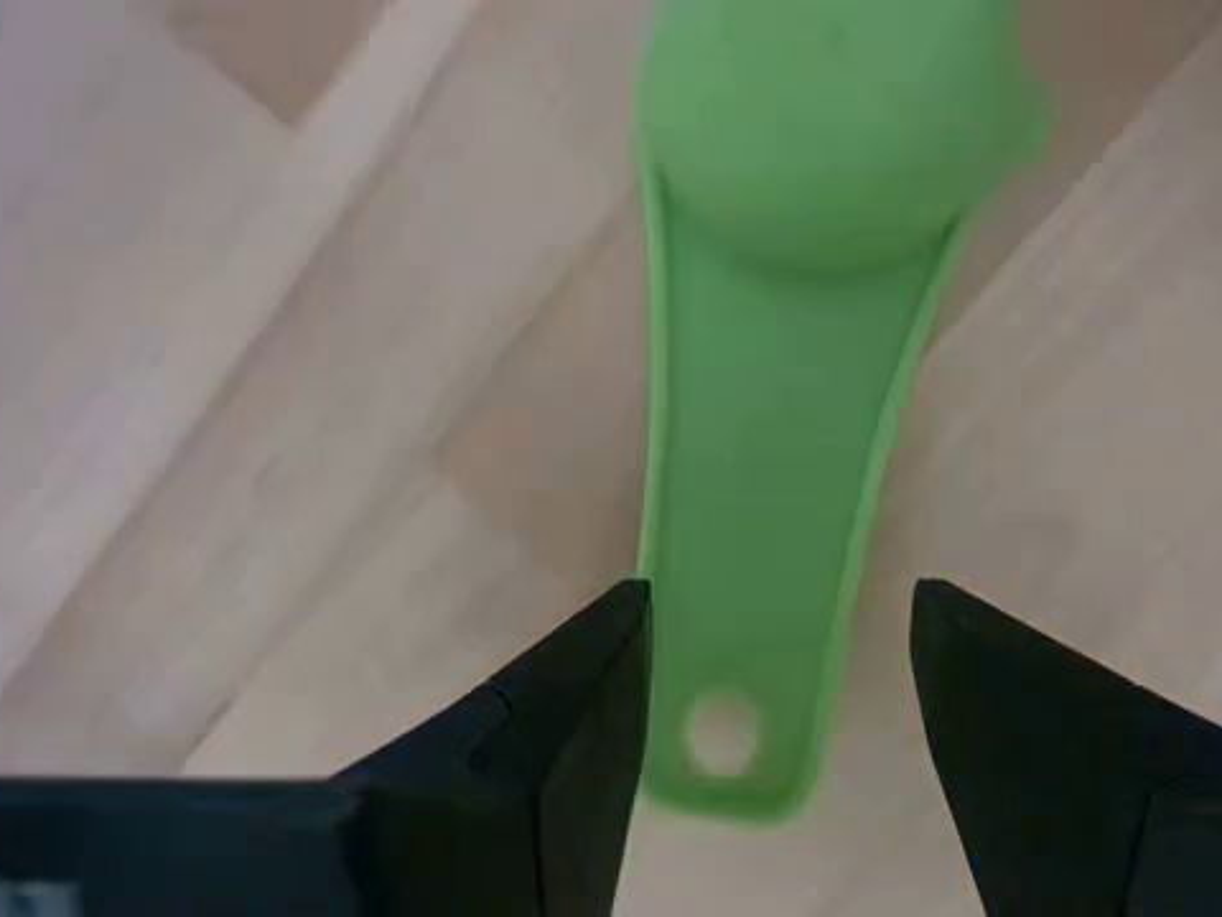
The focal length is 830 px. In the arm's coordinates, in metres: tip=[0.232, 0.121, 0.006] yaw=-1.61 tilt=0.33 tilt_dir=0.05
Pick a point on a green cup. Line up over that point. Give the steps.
Green cup: pixel (808, 304)
Going straight down, the gripper lands at: (776, 603)
Error right in the image ~ 0.003 m
Error up in the image ~ 0.041 m
Image right, in the arm's axes = (cos(yaw), sin(yaw)) = (cos(-1.61), sin(-1.61)) = (-0.039, -0.999)
Image up, in the arm's axes = (-sin(yaw), cos(yaw)) = (0.999, -0.039)
Move = error right * image right + error up * image up = 0.003 * (-0.039, -0.999) + 0.041 * (0.999, -0.039) = (0.041, -0.005) m
Goal = tip + move = (0.232, 0.121) + (0.041, -0.005) = (0.273, 0.116) m
Length of the move = sqrt(0.041**2 + (-0.005)**2) = 0.041 m
Already lined up (within 0.02 m)? 0.041 >= 0.02, so no
